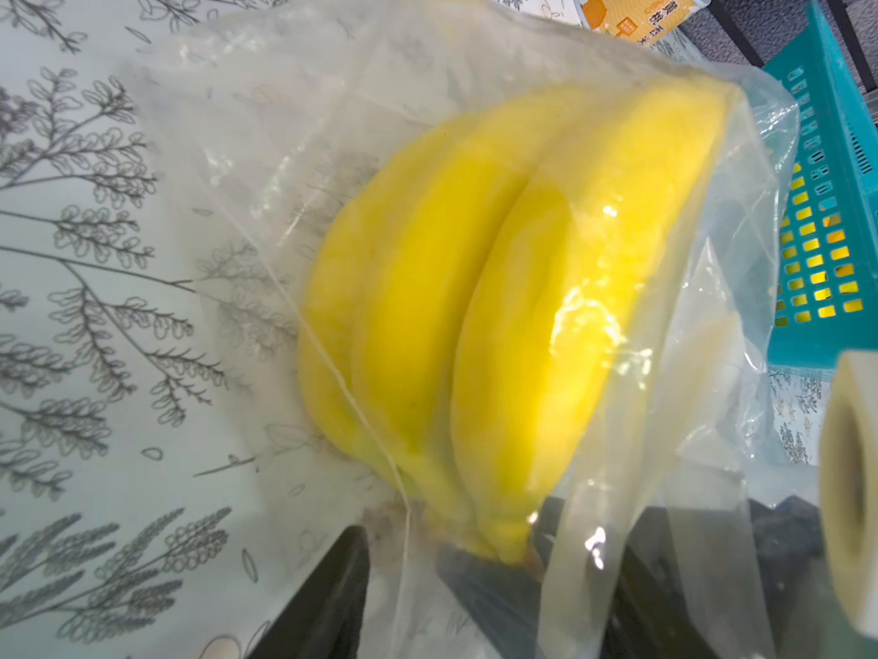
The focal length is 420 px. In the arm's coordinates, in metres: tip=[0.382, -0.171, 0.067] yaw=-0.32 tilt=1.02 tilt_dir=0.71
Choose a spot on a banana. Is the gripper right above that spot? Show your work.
Banana: at (580, 241)
Where the gripper would land: (374, 523)
Gap right in the image: about -0.015 m (measured parallel to the ground, though from here the point appears right of the landing spot)
Gap up in the image: about 0.048 m
Image right, in the arm's axes = (cos(yaw), sin(yaw)) = (cos(-0.32), sin(-0.32)) = (0.949, -0.315)
Image up, in the arm's axes = (-sin(yaw), cos(yaw)) = (0.315, 0.949)
Move = gap right * image right + gap up * image up = -0.015 * (0.949, -0.315) + 0.048 * (0.315, 0.949) = (0.001, 0.050) m
New position = tip + move = (0.382, -0.171) + (0.001, 0.050) = (0.383, -0.121) m
Distance to move = sqrt(0.001^2 + 0.050^2) = 0.050 m
Lined up (within 0.02 m)? 0.050 >= 0.02, so no
